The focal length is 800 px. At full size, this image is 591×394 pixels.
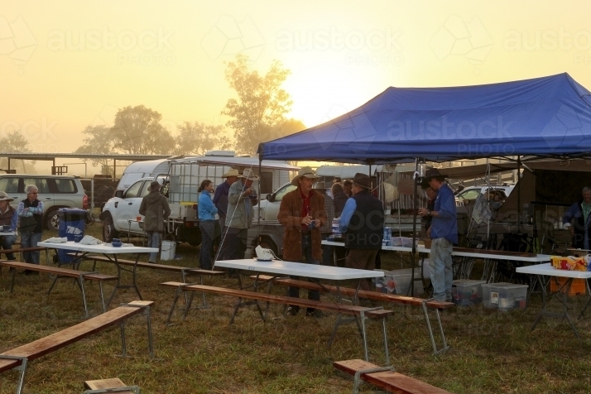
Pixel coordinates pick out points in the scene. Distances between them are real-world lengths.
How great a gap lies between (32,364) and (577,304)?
265 inches

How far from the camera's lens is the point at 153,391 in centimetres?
557

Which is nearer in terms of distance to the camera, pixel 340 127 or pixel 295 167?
pixel 340 127

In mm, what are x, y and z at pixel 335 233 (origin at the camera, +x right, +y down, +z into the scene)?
(611, 547, 12151)

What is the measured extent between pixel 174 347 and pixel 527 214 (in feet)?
23.9

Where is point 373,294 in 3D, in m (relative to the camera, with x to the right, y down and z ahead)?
(0.76, 0.95, 7.82)

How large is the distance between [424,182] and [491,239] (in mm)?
1496

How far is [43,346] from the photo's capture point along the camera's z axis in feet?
16.9

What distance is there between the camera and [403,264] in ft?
46.5

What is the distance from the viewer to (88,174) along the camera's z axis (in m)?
38.9

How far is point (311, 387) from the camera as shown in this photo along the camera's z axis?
18.8 feet

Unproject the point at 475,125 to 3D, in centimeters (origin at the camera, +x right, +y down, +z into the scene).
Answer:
(211, -84, 933)

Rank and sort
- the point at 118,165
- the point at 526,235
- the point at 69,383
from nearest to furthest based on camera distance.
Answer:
the point at 69,383 < the point at 526,235 < the point at 118,165

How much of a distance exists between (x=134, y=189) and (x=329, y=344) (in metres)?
11.2

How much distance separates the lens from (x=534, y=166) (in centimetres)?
1273

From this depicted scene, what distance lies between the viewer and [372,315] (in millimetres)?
6375

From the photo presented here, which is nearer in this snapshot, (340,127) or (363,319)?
(363,319)

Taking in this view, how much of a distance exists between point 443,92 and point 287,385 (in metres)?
5.99

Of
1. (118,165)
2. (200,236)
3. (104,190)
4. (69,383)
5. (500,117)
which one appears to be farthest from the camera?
(118,165)

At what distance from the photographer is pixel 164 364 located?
640 centimetres

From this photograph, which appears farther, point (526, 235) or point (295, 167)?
point (295, 167)

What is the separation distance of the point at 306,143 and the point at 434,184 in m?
1.70

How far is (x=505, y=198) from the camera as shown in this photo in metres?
15.8
